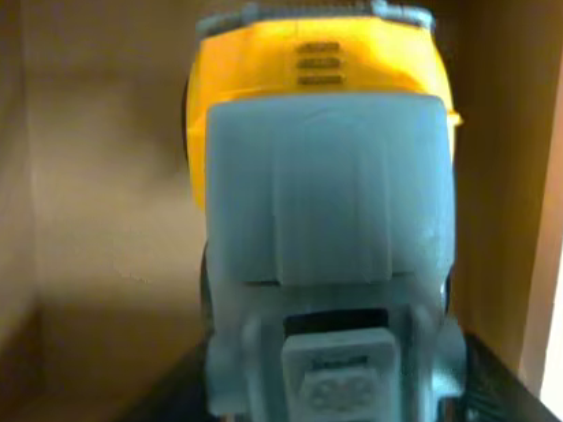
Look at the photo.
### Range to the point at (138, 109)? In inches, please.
7.6

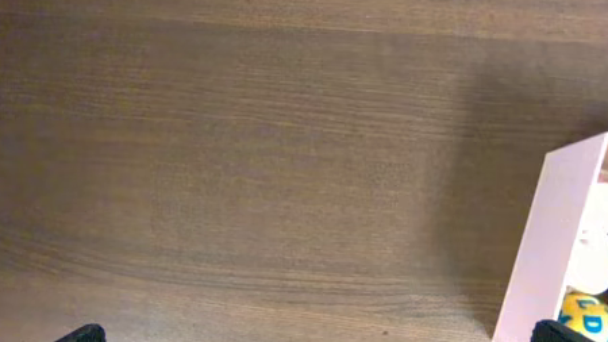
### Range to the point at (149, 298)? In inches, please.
17.3

